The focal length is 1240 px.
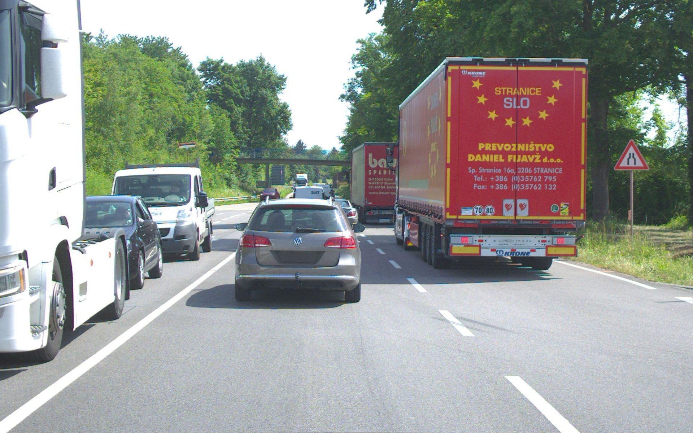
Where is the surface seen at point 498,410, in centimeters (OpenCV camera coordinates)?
(111, 141, 885)

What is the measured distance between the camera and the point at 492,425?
27.2ft

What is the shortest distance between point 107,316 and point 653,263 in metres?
14.8

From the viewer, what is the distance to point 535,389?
9.86 m

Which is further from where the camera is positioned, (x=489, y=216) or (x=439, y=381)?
(x=489, y=216)

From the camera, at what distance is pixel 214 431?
7.96 metres

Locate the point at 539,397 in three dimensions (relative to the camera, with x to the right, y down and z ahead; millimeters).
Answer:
(1502, 1411, 9500)

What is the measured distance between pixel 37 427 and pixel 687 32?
105ft

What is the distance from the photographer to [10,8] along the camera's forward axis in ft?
31.8

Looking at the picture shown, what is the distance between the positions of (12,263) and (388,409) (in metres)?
3.20

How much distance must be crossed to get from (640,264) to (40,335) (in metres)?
17.4

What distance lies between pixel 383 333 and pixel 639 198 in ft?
153

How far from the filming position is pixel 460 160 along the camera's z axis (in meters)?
21.5

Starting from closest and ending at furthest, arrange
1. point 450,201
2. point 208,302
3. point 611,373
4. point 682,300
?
point 611,373, point 208,302, point 682,300, point 450,201

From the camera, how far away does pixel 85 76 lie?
1205cm

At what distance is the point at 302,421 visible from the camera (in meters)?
8.34

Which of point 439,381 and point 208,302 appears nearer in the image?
point 439,381

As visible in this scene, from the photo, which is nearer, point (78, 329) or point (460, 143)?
point (78, 329)

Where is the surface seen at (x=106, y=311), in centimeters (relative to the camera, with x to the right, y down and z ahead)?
(-245, 102, 1275)

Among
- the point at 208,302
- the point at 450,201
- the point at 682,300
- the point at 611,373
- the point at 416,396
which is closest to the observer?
the point at 416,396

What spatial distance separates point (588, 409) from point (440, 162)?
1673cm

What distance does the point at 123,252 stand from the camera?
14.1 m

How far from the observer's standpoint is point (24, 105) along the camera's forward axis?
32.2 ft
